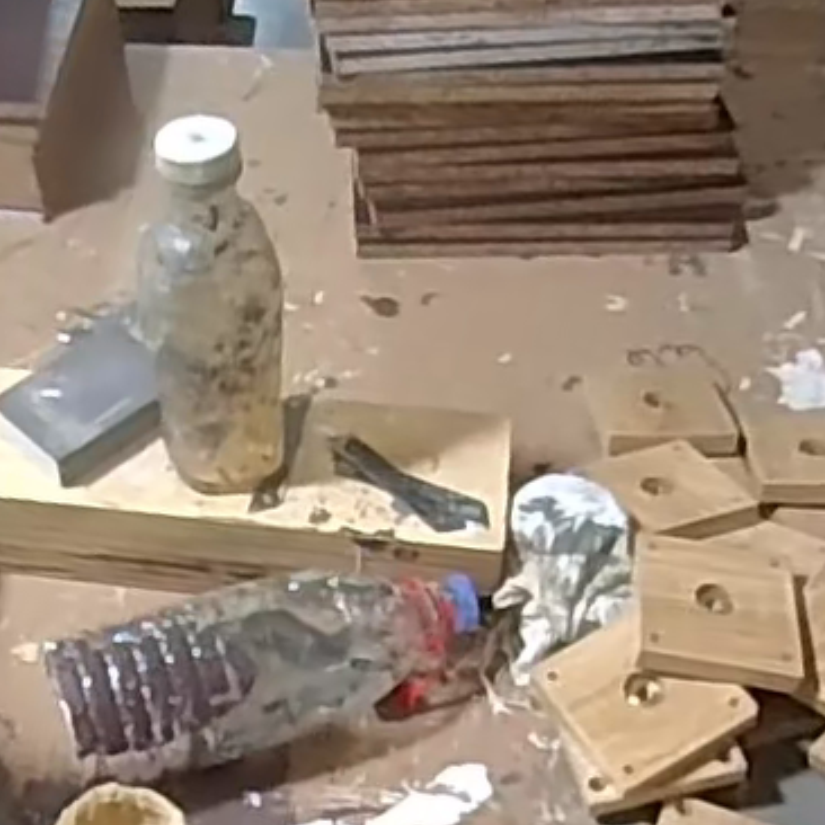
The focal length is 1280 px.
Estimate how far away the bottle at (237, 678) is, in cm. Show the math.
Edges: (65, 727), (478, 595)
True span ≈ 23.4 cm
Apparent span = sqrt((478 - 65)^2 + (727 - 595)^2) = 434 px
Distance = focal length * true span / apparent span = 1280 * 23.4 / 434 = 69.0 cm
